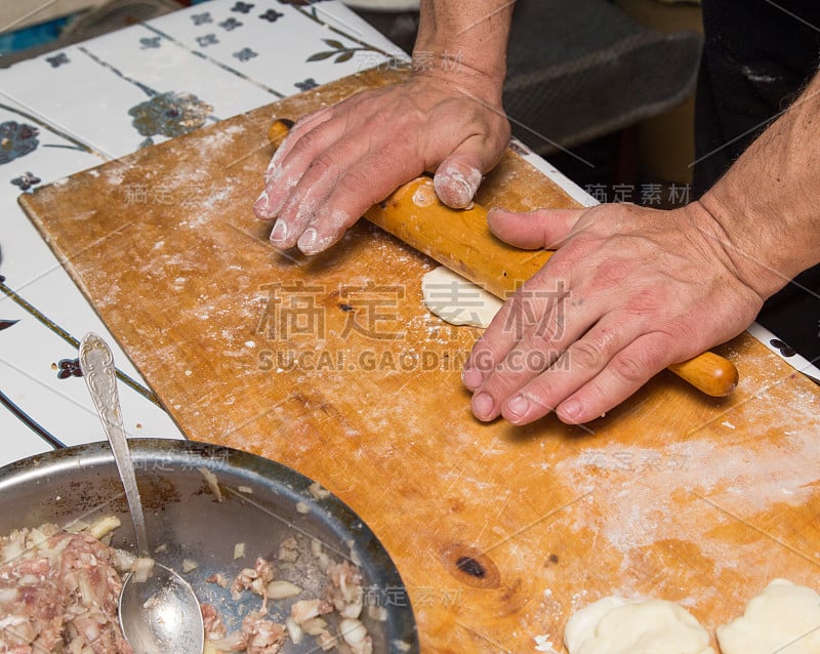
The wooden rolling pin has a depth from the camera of 88.8 centimeters.
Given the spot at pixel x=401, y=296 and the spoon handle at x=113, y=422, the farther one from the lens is the spot at pixel x=401, y=296.
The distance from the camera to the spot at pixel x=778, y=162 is 81.2 centimeters.
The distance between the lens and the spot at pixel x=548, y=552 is 76.0 centimeters.
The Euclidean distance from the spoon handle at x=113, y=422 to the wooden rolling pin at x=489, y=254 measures 29.0 centimeters.
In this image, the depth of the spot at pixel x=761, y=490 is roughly 78.3 centimeters.
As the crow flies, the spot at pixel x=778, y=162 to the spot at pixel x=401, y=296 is 26.5 centimeters.
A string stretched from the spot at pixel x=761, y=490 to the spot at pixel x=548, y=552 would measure 13.5 centimeters.
